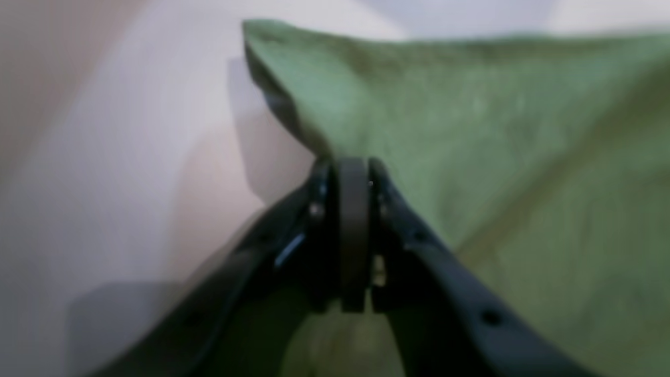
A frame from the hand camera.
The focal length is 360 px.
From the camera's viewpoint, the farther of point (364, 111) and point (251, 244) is point (364, 111).
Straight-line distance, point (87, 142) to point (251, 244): 0.131 m.
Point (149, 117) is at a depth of 0.170 m.
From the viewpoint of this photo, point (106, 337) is 0.159 m away.
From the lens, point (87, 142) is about 0.169 m away.
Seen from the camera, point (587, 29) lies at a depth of 0.171 m.
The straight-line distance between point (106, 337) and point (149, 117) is 0.100 m.
